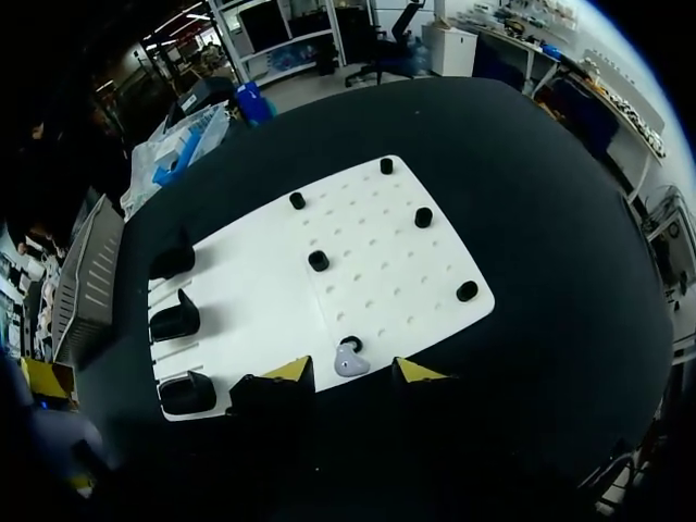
Question: Are the camera and the board at pixel (261, 295) less than 0.3 m apart?
Answer: yes

Question: Estimate the distance between the camera and pixel (238, 154). In metres, please. A rough figure will do.
Answer: 0.25

Question: The small pale grey earbud at pixel (350, 359) to pixel (238, 154), how far? In metres, please. A rough figure will do.
Answer: 0.29

Question: How far away does pixel (458, 370) sit from the point where this was shot? In metres, please. A rough figure will do.
Answer: 0.13

